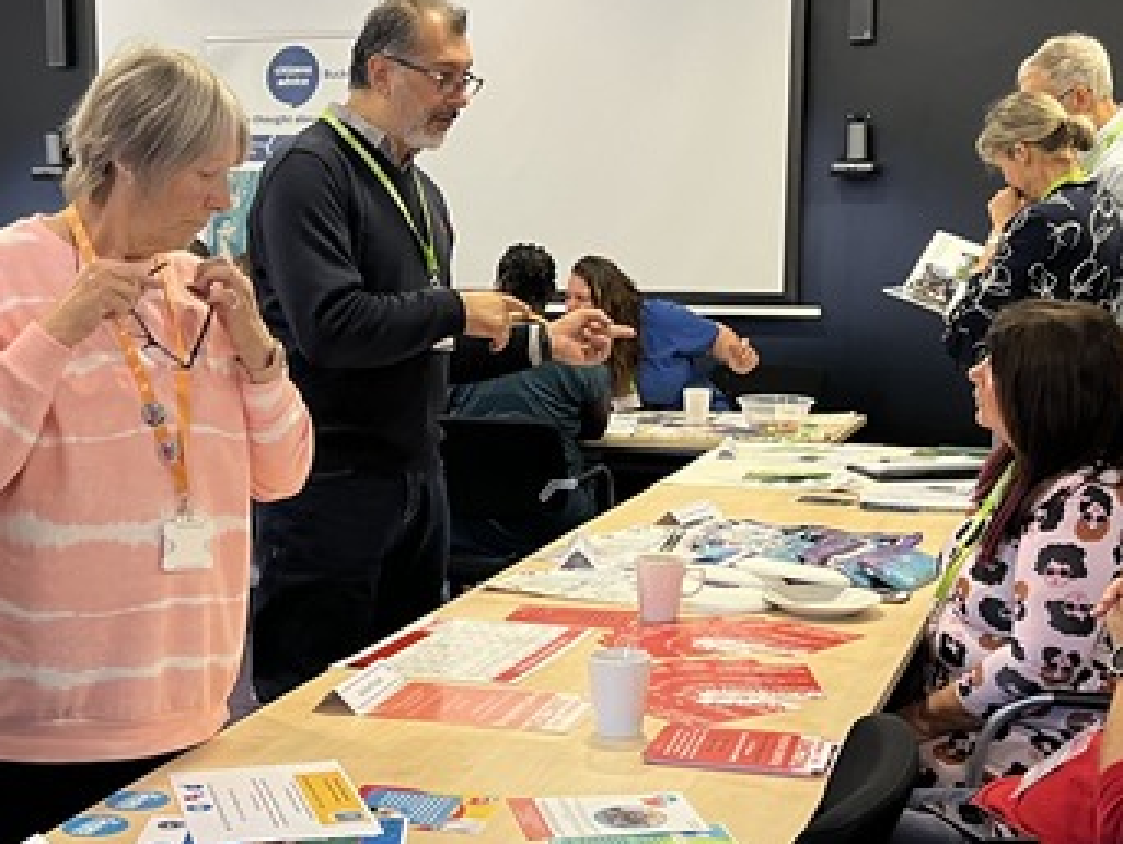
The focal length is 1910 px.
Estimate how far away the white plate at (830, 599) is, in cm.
307.6
